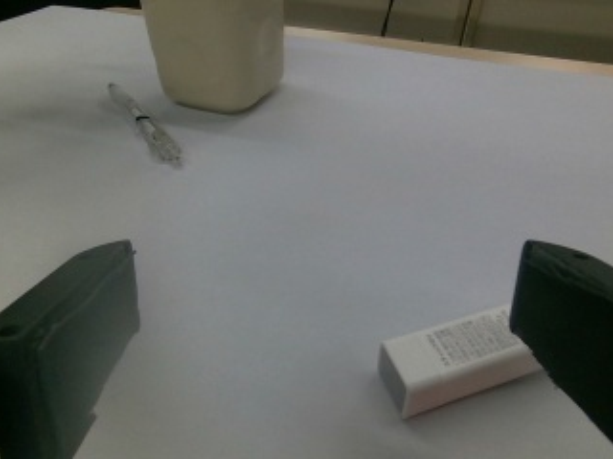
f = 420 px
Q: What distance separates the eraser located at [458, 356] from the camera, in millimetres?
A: 133 mm
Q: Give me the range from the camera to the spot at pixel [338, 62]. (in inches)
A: 15.2 in
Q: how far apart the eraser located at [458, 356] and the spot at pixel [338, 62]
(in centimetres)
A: 32.1 cm
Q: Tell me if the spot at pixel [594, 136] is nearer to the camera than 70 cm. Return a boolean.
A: true
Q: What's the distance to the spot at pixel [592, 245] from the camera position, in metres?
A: 0.204 m
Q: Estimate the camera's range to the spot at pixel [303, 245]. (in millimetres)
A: 202 mm
